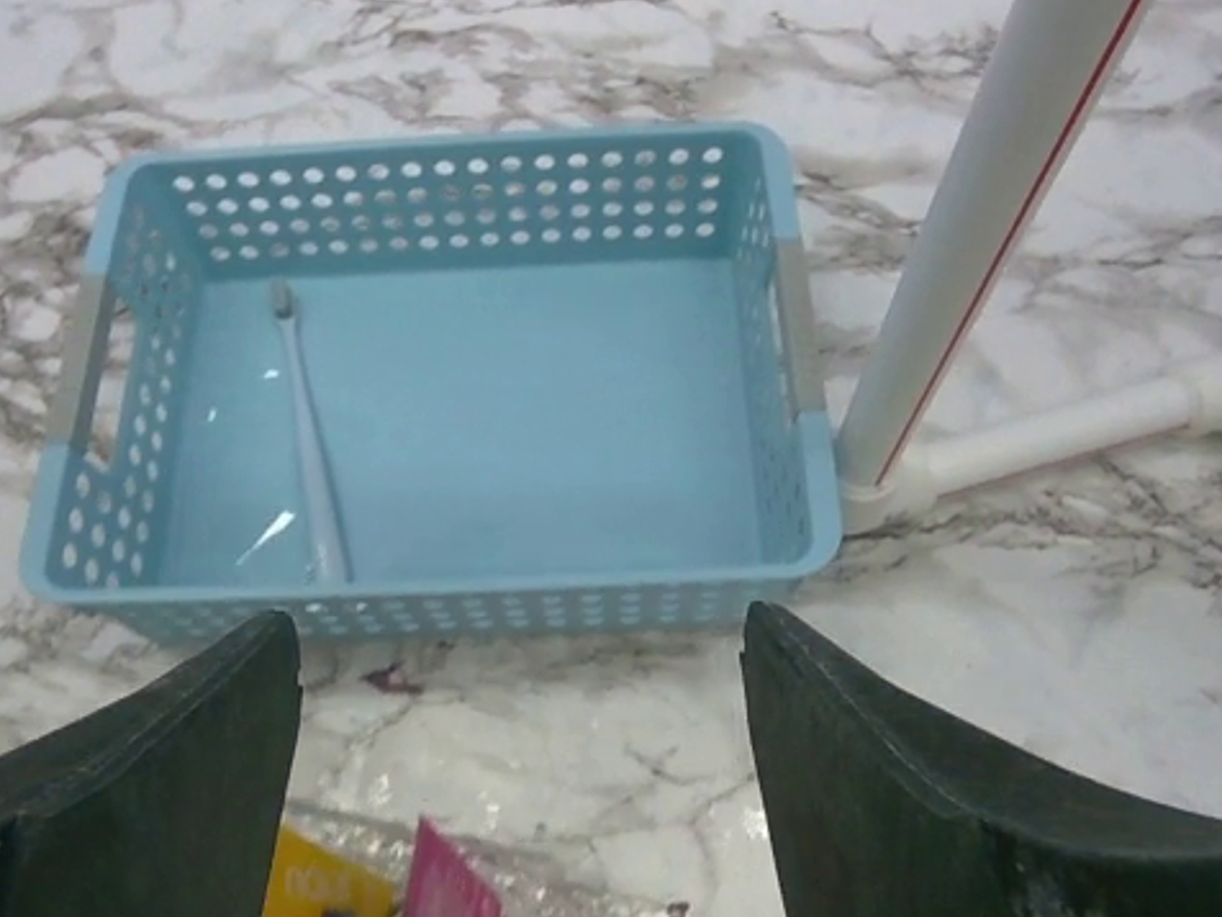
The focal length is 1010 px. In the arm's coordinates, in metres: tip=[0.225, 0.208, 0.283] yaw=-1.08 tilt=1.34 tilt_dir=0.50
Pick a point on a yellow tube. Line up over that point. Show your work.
Yellow tube: pixel (327, 902)
Where the gripper would land: (597, 866)
Error right in the image ≈ -0.077 m
Error up in the image ≈ -0.021 m
Image right, in the arm's axes = (cos(yaw), sin(yaw)) = (cos(-1.08), sin(-1.08)) = (0.471, -0.882)
Image up, in the arm's axes = (-sin(yaw), cos(yaw)) = (0.882, 0.471)
Move = error right × image right + error up × image up = -0.077 × (0.471, -0.882) + (-0.021) × (0.882, 0.471) = (-0.055, 0.058) m
New position = tip + move = (0.225, 0.208) + (-0.055, 0.058) = (0.170, 0.266) m
Length of the move = √((-0.055)² + 0.058²) = 0.080 m
Already lined up (within 0.02 m)? 0.080 ≥ 0.02, so no
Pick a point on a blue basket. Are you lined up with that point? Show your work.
Blue basket: pixel (560, 324)
Where the gripper would land: (597, 866)
Error right in the image ≈ -0.010 m
Error up in the image ≈ 0.248 m
Image right, in the arm's axes = (cos(yaw), sin(yaw)) = (cos(-1.08), sin(-1.08)) = (0.471, -0.882)
Image up, in the arm's axes = (-sin(yaw), cos(yaw)) = (0.882, 0.471)
Move = error right × image right + error up × image up = -0.010 × (0.471, -0.882) + 0.248 × (0.882, 0.471) = (0.214, 0.126) m
New position = tip + move = (0.225, 0.208) + (0.214, 0.126) = (0.439, 0.334) m
Length of the move = √(0.214² + 0.126²) = 0.248 m
Lined up (within 0.02 m)? 0.248 ≥ 0.02, so no
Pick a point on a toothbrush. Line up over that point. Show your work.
Toothbrush: pixel (314, 473)
Where the gripper would land: (597, 866)
Error right in the image ≈ -0.124 m
Error up in the image ≈ 0.171 m
Image right, in the arm's axes = (cos(yaw), sin(yaw)) = (cos(-1.08), sin(-1.08)) = (0.471, -0.882)
Image up, in the arm's axes = (-sin(yaw), cos(yaw)) = (0.882, 0.471)
Move = error right × image right + error up × image up = -0.124 × (0.471, -0.882) + 0.171 × (0.882, 0.471) = (0.092, 0.190) m
New position = tip + move = (0.225, 0.208) + (0.092, 0.190) = (0.317, 0.398) m
Length of the move = √(0.092² + 0.190²) = 0.211 m
Already lined up (within 0.02 m)? 0.211 ≥ 0.02, so no
